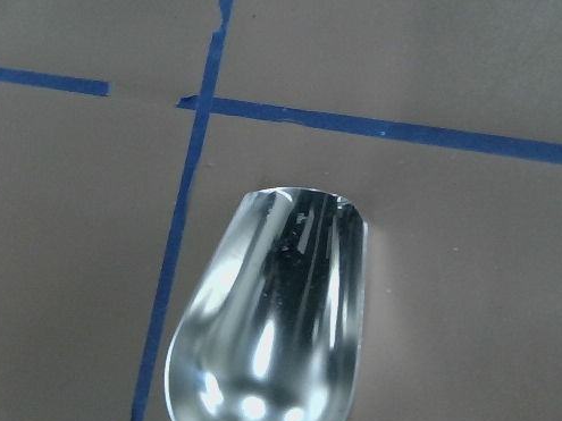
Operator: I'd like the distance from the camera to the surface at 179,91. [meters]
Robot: 0.34 meters
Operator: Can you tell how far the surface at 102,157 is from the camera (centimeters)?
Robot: 35 centimeters
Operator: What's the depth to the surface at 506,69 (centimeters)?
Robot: 27 centimeters
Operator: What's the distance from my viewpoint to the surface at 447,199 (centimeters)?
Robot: 28 centimeters
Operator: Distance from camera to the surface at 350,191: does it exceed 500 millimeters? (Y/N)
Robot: N
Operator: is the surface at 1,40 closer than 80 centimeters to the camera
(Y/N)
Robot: Y
